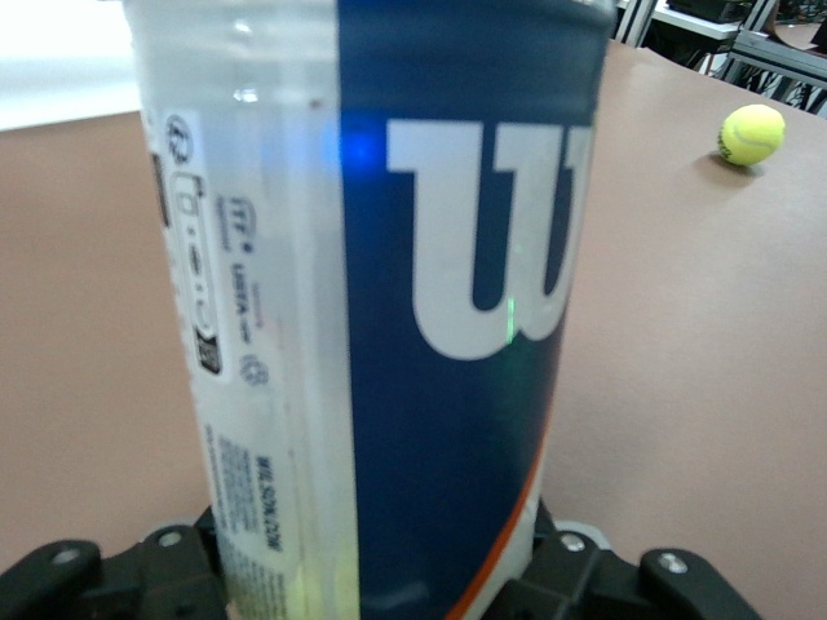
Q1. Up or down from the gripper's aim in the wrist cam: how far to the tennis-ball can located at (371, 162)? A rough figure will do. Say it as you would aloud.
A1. Up ninety-one millimetres.

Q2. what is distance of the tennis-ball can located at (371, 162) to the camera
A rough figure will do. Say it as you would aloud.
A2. Sixty-six millimetres.

